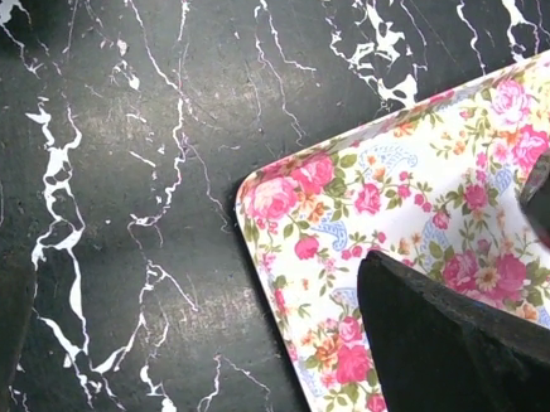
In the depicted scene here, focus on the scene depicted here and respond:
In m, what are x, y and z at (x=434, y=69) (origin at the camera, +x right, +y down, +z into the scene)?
(0.103, -0.089, 0.371)

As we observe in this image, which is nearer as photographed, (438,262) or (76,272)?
(76,272)

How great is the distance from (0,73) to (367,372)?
0.930 ft

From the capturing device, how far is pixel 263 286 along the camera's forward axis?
0.32m

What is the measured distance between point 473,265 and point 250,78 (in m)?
0.19

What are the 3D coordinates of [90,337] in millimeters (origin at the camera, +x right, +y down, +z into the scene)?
(-106, 75, 304)

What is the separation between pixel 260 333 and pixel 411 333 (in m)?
0.23

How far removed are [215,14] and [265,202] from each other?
0.12 meters

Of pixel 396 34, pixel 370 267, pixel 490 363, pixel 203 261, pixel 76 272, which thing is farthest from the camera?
pixel 396 34

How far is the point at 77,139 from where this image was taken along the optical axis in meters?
0.30

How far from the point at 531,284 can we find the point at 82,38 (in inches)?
13.02

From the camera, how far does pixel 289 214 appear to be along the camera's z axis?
33.7 cm

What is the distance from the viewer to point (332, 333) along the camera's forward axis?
1.136 ft

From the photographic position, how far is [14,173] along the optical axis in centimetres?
28.9

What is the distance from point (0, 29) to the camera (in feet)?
0.94

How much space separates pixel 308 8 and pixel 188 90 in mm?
93

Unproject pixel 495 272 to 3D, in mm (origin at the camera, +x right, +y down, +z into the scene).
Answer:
(143, 44, 382)

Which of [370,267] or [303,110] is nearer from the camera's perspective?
[370,267]

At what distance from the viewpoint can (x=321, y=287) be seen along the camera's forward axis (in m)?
0.34

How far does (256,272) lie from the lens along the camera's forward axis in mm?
317

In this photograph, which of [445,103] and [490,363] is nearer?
[490,363]

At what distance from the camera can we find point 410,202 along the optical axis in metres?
0.36

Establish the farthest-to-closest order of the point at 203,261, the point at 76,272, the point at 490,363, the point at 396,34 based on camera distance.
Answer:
the point at 396,34
the point at 203,261
the point at 76,272
the point at 490,363
